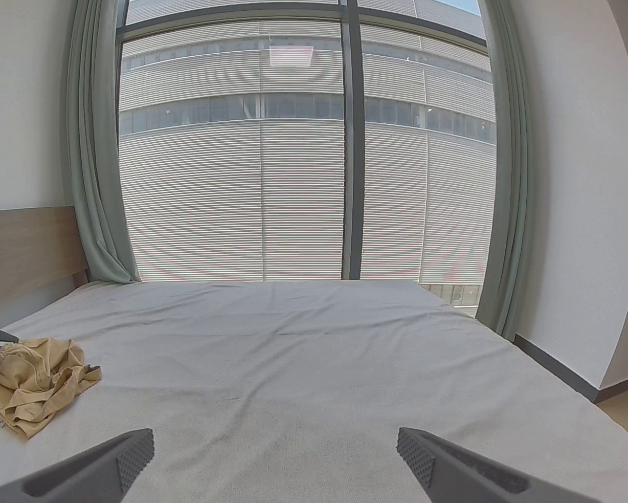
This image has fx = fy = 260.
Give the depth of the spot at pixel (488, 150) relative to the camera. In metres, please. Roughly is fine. 1.57
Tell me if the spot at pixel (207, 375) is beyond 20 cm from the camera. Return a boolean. true
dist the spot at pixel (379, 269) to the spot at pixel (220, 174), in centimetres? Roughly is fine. 107
